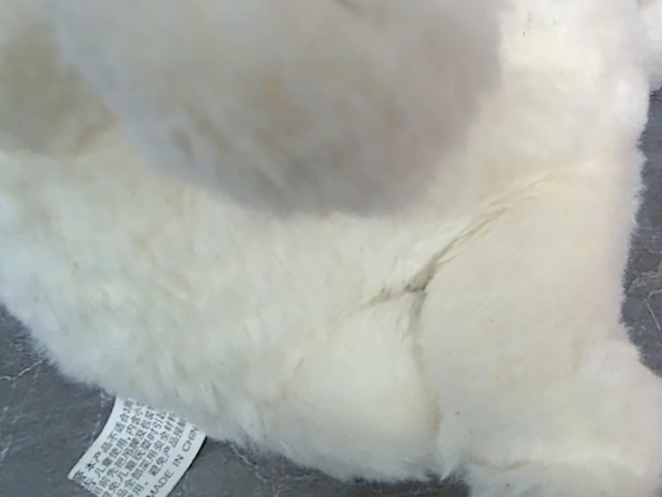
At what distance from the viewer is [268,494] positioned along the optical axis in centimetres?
17.6

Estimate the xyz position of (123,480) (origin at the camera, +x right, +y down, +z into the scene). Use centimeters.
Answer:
(-4.7, 5.4, 18.9)

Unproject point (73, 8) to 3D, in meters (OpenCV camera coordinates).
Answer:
(-0.023, -0.022, 0.077)

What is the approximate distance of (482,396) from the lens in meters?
0.125

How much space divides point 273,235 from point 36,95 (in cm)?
4.2

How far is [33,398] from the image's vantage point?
0.214m

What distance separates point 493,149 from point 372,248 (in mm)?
32

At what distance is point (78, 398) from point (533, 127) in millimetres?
143

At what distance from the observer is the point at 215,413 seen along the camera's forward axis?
0.159 metres

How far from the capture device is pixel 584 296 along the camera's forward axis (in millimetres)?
126

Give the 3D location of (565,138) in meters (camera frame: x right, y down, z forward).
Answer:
(0.050, -0.023, 0.136)

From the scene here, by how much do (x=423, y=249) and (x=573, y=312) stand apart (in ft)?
0.114

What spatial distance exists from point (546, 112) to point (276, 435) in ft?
0.290

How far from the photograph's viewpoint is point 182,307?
14.2 cm

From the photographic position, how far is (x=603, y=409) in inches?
4.41

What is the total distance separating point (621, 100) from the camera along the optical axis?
0.139m

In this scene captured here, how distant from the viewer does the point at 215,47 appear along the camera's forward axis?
0.230 ft
